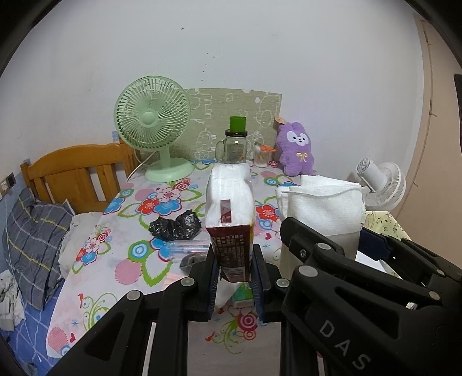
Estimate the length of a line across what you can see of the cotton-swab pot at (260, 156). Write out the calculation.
Real size ≈ 7.4 cm
Opposite edges: (253, 153), (272, 159)
Size in pixels = √((272 − 253)² + (159 − 153)²) = 20 px
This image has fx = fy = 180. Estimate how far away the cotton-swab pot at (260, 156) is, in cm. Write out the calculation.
Depth = focal length × real size / size in pixels = 180 × 7.4 / 20 = 66.6 cm
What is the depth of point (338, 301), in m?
0.039
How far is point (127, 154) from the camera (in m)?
0.595
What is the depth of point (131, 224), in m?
0.359
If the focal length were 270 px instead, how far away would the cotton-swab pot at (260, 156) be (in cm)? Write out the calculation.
Depth = focal length × real size / size in pixels = 270 × 7.4 / 20 = 99.9 cm
